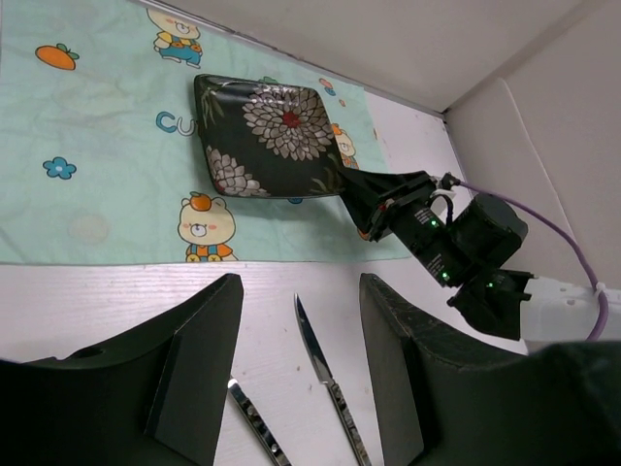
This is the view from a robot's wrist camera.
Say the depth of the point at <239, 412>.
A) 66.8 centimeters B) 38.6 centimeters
B) 38.6 centimeters

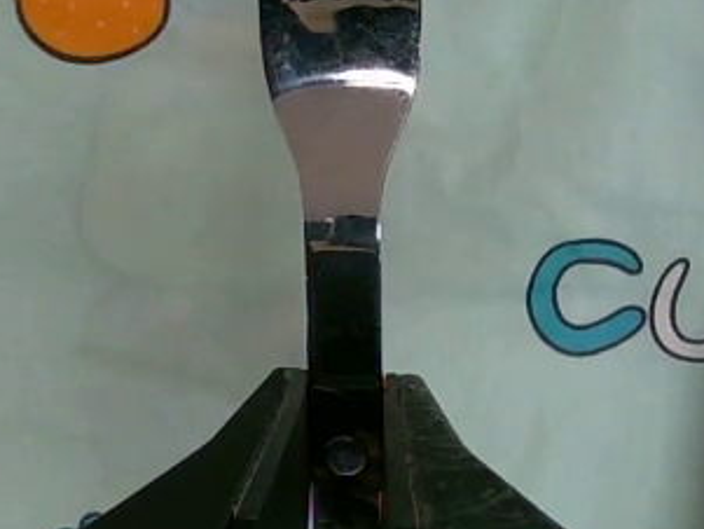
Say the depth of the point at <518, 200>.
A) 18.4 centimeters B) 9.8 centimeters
A) 18.4 centimeters

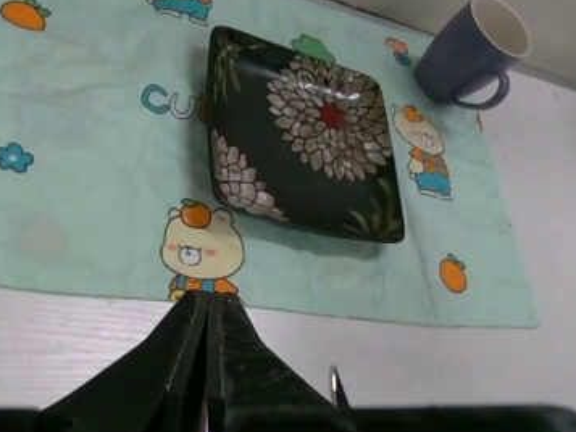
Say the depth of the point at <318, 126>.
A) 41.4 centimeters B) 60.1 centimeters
B) 60.1 centimeters

